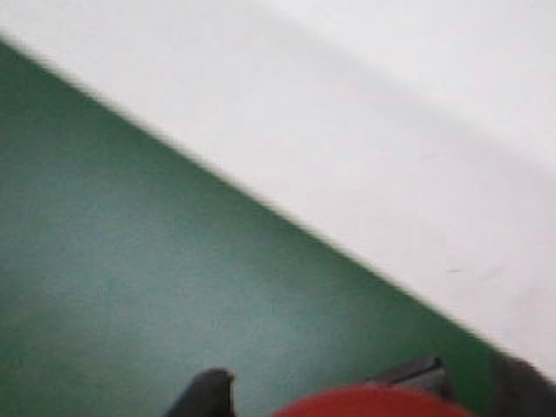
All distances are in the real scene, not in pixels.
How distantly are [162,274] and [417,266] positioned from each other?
0.106 meters

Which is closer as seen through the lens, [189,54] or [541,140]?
[541,140]

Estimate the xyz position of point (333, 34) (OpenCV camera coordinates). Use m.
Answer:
(0.022, -0.070, 0.343)

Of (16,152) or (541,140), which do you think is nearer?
(16,152)

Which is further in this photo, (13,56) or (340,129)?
(340,129)

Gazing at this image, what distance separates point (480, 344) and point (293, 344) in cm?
5.4

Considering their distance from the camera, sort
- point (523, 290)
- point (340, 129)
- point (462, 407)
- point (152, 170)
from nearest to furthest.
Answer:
point (462, 407) → point (152, 170) → point (523, 290) → point (340, 129)

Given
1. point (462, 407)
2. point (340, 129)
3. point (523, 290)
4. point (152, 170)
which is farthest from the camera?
point (340, 129)

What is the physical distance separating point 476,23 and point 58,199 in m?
0.176

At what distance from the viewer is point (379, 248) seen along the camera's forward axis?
322mm

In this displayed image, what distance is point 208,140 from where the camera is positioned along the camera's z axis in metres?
0.339

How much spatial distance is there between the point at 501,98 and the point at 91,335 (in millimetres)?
177

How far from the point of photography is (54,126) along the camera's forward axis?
0.270m

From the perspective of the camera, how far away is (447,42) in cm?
33.6

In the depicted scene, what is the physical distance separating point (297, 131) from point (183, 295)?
10.3cm

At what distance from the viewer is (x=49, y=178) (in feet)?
0.877

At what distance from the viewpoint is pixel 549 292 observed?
0.312 metres

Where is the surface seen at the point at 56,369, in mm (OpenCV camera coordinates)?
(-63, 46, 256)

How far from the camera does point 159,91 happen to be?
1.134ft

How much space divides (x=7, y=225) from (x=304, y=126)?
12.0 cm

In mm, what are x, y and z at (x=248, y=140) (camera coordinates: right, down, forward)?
(-11, -27, 337)

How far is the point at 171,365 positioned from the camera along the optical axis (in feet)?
0.829

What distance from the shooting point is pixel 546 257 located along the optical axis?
31.5 cm
